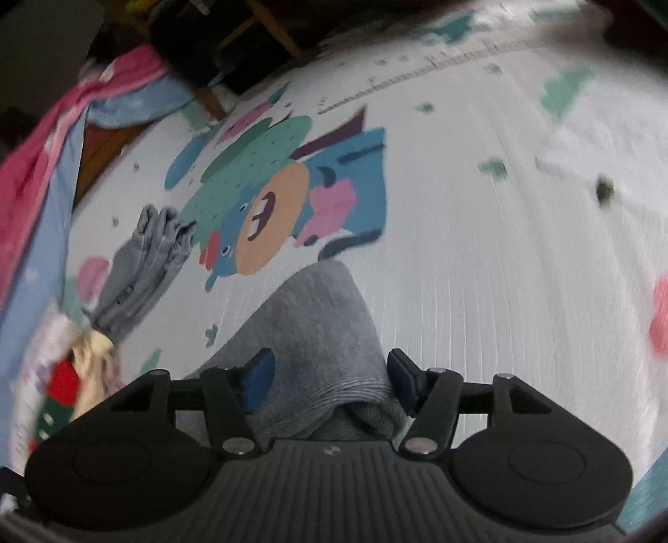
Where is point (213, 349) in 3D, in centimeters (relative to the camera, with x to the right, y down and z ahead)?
(-11.3, 6.7, 28.5)

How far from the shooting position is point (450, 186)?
0.22m

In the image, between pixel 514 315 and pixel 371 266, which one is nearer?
pixel 514 315

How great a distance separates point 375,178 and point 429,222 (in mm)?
87

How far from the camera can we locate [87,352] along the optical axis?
35.5 cm

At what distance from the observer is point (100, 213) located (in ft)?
1.99

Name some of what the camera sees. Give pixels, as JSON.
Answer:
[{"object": "grey garment", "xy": [317, 334]}]

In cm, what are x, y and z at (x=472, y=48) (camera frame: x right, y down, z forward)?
(21.4, -34.7, 32.6)

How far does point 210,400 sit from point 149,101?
40.60 inches

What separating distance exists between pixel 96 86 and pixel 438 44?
0.86 m

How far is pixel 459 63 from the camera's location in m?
0.32

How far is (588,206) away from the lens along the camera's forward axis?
14.6 centimetres

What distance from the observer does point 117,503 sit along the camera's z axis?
0.03 metres

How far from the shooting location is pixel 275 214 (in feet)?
1.14

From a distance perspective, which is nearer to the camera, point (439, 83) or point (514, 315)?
point (514, 315)

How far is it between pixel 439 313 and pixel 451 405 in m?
0.11

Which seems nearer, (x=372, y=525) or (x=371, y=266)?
(x=372, y=525)

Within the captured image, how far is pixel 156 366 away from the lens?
13.29 inches
